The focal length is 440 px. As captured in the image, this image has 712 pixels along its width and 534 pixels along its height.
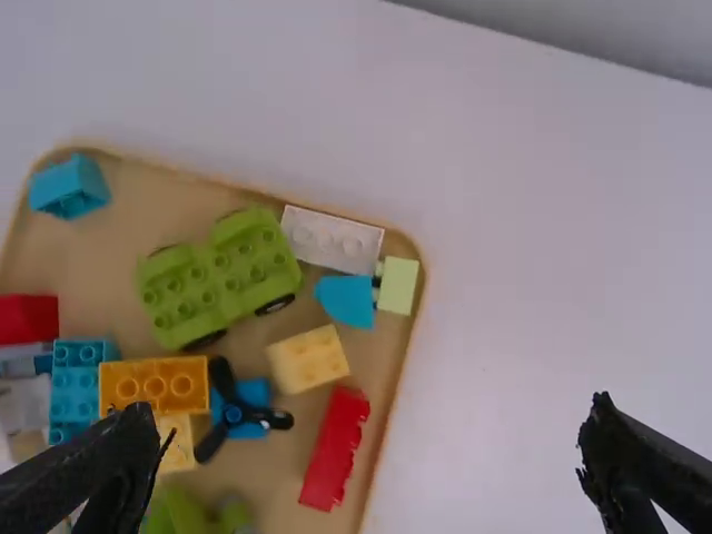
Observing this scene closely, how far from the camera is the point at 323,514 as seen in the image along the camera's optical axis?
0.270 metres

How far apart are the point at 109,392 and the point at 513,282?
0.259 meters

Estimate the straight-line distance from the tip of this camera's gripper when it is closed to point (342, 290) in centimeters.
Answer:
16.0

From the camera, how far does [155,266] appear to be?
258mm

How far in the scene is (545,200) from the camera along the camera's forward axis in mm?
292

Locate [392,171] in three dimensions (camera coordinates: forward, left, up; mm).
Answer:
(295, -18, 67)

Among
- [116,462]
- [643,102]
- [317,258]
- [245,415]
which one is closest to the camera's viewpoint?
[116,462]

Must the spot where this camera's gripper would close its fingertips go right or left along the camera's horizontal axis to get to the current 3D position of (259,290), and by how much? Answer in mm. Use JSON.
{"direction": "left", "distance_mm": 62}

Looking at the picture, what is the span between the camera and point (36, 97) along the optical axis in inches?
11.94

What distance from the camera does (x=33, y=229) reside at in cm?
28.8

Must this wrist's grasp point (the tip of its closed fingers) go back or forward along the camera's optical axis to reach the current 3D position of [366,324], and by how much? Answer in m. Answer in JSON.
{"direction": "forward", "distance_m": 0.156}

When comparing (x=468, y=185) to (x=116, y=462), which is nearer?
(x=116, y=462)

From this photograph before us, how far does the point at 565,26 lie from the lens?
0.308m

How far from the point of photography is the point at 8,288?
28.4cm

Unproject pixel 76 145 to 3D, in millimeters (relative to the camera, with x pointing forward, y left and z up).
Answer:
(287, 193, 84)

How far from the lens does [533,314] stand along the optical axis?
0.932ft

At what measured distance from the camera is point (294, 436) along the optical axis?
27.5 cm

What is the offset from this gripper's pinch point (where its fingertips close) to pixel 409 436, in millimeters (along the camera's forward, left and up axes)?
(182, -28, -71)

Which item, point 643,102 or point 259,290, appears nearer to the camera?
point 259,290

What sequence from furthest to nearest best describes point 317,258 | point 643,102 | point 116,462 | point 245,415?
point 643,102 → point 317,258 → point 245,415 → point 116,462

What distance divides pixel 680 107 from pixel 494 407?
9.58 inches

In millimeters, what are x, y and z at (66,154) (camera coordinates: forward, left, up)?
(287, 200, 78)

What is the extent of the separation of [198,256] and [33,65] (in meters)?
0.197

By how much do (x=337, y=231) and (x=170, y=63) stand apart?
174 mm

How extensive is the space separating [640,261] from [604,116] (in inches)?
4.06

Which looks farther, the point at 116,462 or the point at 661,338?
the point at 661,338

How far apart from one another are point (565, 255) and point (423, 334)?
0.109m
